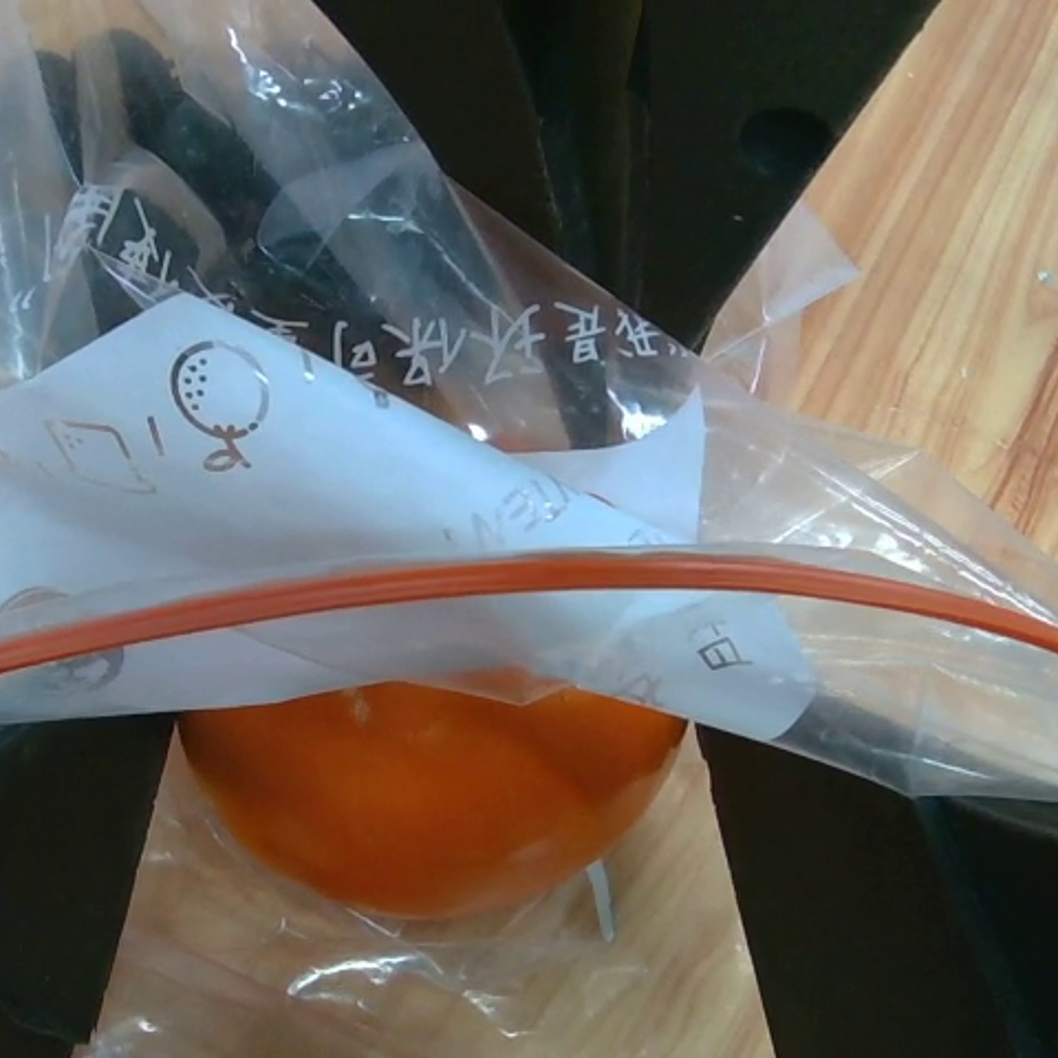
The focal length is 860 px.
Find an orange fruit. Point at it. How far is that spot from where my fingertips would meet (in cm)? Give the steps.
Where the fingertips would meet: at (439, 644), depth ≈ 14.9 cm
Orange fruit: at (430, 805), depth ≈ 10.5 cm
Ahead = object depth - fingertip depth = 10.5 - 14.9 = -4.4 cm
Right of the fingertips ≈ -0.1 cm
Down from the fingertips ≈ 1.4 cm
Total distance = √(ahead² + right² + down²) = √((-4.4)² + (-0.1)² + 1.4²) = 4.6 cm
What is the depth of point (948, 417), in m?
0.199
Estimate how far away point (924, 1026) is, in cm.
7.9
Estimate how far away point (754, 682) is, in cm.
8.5
